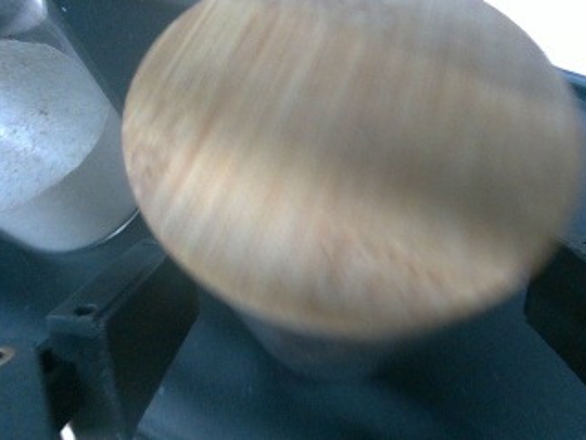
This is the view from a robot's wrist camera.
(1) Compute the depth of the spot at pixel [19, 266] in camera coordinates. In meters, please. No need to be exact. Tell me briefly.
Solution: The estimated depth of the spot at pixel [19, 266] from the camera is 0.15 m.
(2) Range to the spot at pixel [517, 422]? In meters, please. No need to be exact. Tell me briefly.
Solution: Along the camera's viewing axis, the spot at pixel [517, 422] is 0.11 m out.
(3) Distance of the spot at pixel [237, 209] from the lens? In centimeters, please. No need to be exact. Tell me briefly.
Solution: From the lens, the spot at pixel [237, 209] is about 5 cm away.
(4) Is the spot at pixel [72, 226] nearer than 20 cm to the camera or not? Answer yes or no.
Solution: yes
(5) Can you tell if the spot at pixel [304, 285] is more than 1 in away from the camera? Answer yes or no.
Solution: yes
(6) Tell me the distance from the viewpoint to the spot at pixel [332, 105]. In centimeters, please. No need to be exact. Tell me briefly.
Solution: The range from the camera to the spot at pixel [332, 105] is 6 cm.
